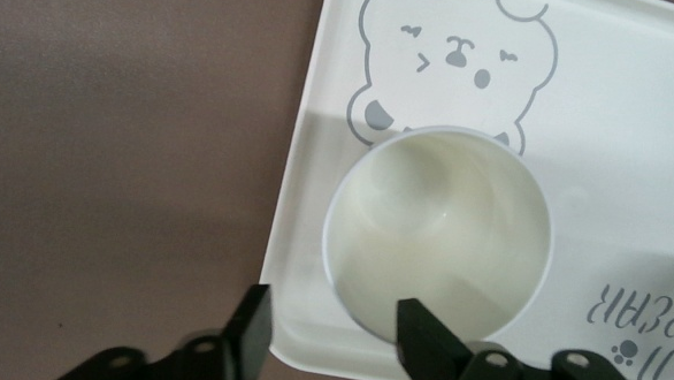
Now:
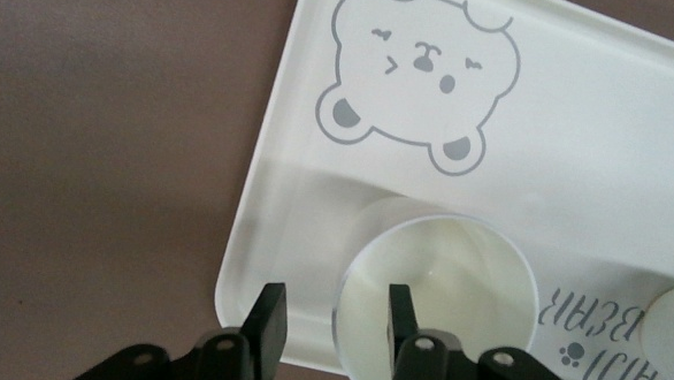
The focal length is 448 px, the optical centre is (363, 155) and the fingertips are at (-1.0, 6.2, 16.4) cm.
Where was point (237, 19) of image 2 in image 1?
[261, 24]
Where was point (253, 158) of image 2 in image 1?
[287, 165]
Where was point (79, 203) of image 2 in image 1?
[110, 220]
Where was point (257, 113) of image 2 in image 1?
[287, 120]
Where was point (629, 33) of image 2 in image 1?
[672, 12]
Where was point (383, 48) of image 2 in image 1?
[414, 46]
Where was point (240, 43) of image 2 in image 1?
[266, 48]
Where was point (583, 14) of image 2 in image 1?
out of view
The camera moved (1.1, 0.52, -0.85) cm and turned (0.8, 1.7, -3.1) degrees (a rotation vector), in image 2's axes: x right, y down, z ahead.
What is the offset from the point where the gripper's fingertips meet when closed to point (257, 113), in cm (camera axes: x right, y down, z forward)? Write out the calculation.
In image 1: (287, 120)
Lens distortion: small
Corrected for the turn = (287, 120) rotated by (-0.8, -1.7, 3.1) degrees = (275, 122)
Shift in x = 275 - 257 = 18 px
Pixels from centre = 275 - 363 = -88 px
Depth = (focal length × move right - pixels from centre × move ahead) / shift = (448 × 1.1 - (-88) × (-0.85)) / 18 = (492.8 - 74.8) / 18 = 418 / 18 = 23.2 cm
Right of the camera = (x - centre x) × depth / focal length = (257 - 363) × 23.2 / 448 = -5.5 cm
Down from the camera = (y - centre y) × depth / focal length = (113 - 155) × 23.2 / 448 = -2.2 cm
Offset = (right, down, depth) - fingertips = (-5.5, -2.2, 23.2) - (-1.0, 6.2, 16.4) = (-4.5, -8.4, 6.8) cm
Between the fingers? no
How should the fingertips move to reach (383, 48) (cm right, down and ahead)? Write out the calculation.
In image 1: (414, 46)
Lens distortion: small
Corrected for the turn = (414, 46) rotated by (-0.8, -1.7, 3.1) degrees = (406, 55)
Shift in x = 406 - 383 = 23 px
Pixels from centre = 406 - 363 = 43 px
Depth = (focal length × move right - pixels from centre × move ahead) / shift = (448 × 1.1 - 43 × (-0.85)) / 23 = (492.8 - (-36.55)) / 23 = 529.35 / 23 = 23.0 cm
Right of the camera = (x - centre x) × depth / focal length = (383 - 363) × 23.0 / 448 = 1.0 cm
Down from the camera = (y - centre y) × depth / focal length = (48 - 155) × 23.0 / 448 = -5.5 cm
Offset = (right, down, depth) - fingertips = (1.0, -5.5, 23.0) - (-1.0, 6.2, 16.4) = (2.0, -11.7, 6.6) cm
Between the fingers? no
